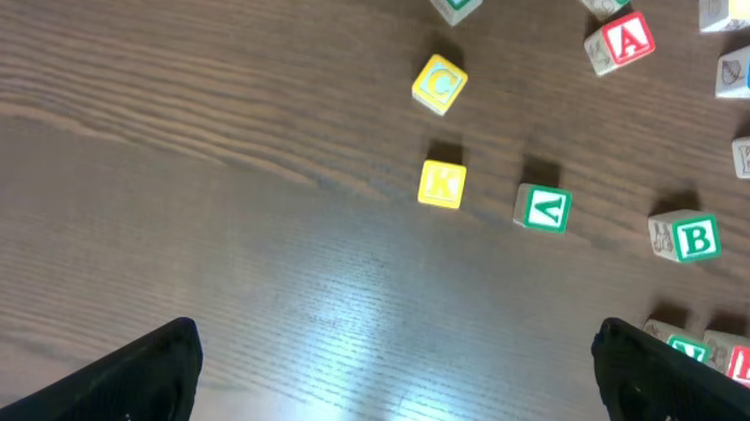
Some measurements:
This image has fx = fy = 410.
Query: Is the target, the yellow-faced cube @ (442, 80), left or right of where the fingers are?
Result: right
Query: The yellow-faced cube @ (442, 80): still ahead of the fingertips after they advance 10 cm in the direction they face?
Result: Yes
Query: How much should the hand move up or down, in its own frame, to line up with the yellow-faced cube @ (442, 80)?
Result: 2.1 cm up
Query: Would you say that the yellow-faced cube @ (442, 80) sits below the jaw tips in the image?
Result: No
